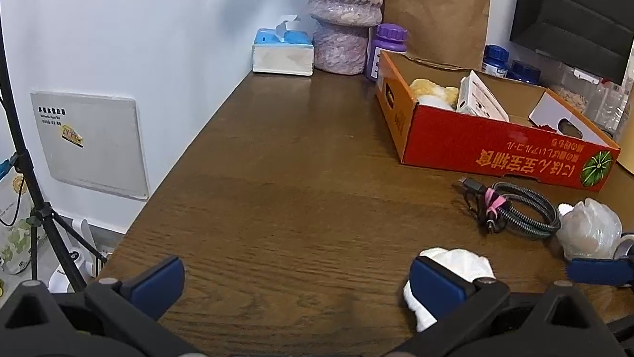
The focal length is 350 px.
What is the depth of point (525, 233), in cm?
28.8
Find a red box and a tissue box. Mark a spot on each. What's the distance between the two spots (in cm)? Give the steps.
Red box: at (430, 137), depth ≈ 34.9 cm
Tissue box: at (280, 51), depth ≈ 56.8 cm
Gap in the image plane ≈ 23.5 cm
Depth gap = 56.8 − 34.9 = 21.9 cm
Straight-line distance = √(gap in the image plane² + depth gap²) = √(23.5² + 21.9²) = 32.1 cm
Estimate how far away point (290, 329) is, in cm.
20.2
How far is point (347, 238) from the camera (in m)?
0.27
